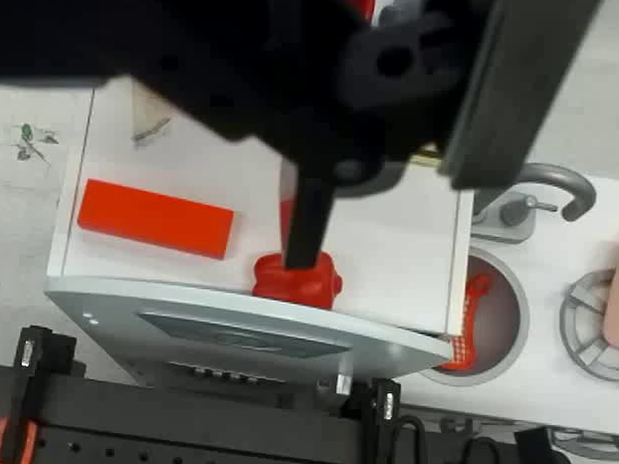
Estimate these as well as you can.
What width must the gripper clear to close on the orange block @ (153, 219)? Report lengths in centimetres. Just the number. 3.1
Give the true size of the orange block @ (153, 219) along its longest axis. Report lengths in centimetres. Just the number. 9.2
